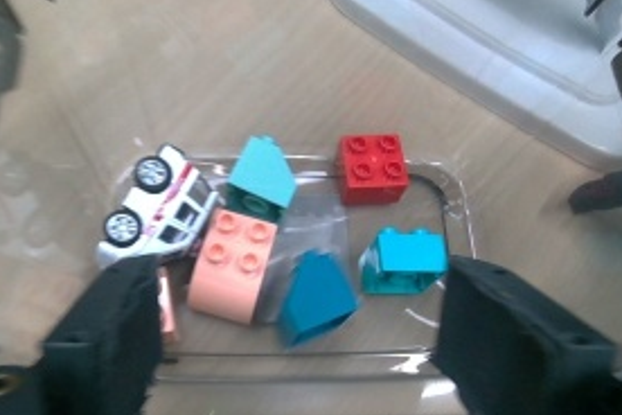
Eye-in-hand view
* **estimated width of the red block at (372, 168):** 3.5 cm
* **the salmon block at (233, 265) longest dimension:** 5.1 cm
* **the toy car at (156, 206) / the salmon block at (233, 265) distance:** 4.4 cm
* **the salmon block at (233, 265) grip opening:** 3.2 cm
